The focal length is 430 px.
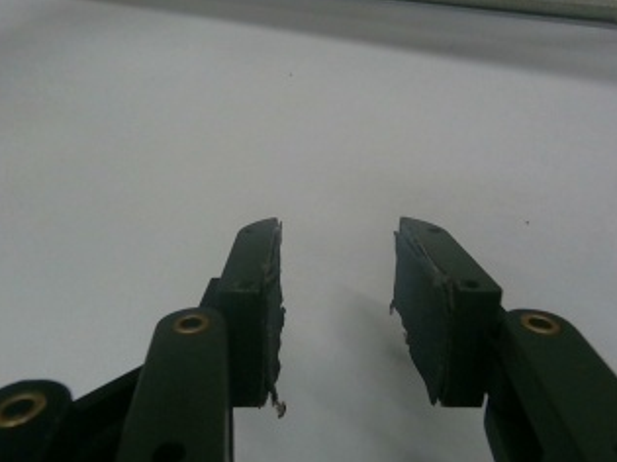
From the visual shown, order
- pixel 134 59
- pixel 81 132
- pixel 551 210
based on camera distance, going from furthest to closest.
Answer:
pixel 134 59 > pixel 81 132 > pixel 551 210

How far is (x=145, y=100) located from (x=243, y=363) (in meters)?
0.188

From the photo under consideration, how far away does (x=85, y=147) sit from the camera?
0.205 metres

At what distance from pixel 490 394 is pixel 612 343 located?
6.1 centimetres

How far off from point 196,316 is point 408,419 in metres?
0.067

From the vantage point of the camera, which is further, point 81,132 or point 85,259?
point 81,132

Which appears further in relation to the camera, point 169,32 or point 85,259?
point 169,32

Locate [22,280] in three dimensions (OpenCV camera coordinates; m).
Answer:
(-0.110, 0.019, 0.161)

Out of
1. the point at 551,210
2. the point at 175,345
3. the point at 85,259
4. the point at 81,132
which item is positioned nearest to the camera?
the point at 175,345

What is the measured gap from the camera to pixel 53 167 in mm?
201

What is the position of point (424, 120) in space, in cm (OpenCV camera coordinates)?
(4.7, -4.5, 17.2)

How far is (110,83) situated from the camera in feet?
0.783

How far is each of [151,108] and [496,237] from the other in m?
0.173

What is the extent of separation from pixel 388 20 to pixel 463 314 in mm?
197

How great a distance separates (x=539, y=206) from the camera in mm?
138

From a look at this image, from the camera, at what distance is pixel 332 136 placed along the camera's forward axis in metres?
0.177

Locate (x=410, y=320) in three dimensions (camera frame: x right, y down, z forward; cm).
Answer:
(2.1, 1.9, 9.0)

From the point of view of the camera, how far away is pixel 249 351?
73mm

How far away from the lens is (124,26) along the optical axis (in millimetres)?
280

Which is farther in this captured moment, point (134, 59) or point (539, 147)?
point (134, 59)

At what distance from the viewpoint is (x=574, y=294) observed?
0.119 m

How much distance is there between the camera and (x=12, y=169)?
20.7cm

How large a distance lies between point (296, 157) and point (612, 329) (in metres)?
0.118
